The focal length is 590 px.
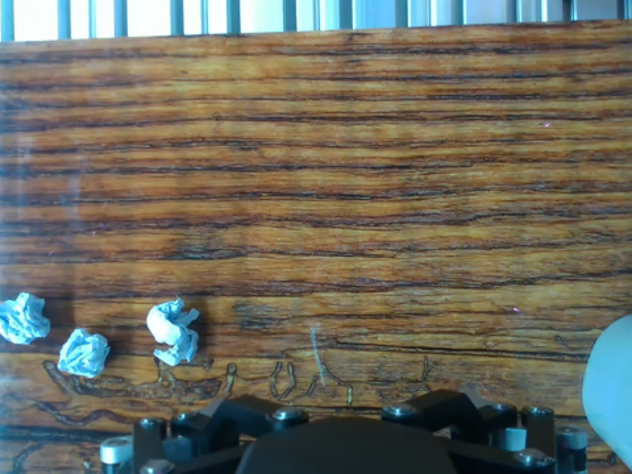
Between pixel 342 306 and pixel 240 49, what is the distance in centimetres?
19.8

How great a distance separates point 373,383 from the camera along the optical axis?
42.5 centimetres

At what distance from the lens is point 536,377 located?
0.42 meters

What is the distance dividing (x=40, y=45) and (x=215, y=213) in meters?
0.17

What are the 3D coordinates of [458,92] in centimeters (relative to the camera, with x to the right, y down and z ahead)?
(10.3, -10.4, 42.2)

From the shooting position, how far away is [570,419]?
0.42 m

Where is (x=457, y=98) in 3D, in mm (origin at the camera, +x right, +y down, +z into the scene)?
(102, -100, 422)

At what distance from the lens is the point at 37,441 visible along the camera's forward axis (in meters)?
0.44

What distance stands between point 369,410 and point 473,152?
0.20 metres

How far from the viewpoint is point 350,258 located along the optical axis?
42.6 cm

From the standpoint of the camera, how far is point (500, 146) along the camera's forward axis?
1.378ft

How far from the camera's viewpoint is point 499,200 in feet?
1.38

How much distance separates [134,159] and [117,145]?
1.6 cm

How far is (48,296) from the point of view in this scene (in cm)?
43.6

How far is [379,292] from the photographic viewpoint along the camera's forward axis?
0.42m

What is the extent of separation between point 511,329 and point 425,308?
0.06 meters

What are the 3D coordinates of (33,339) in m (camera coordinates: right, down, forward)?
(-0.192, 0.070, 0.423)

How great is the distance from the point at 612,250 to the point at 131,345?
13.81 inches
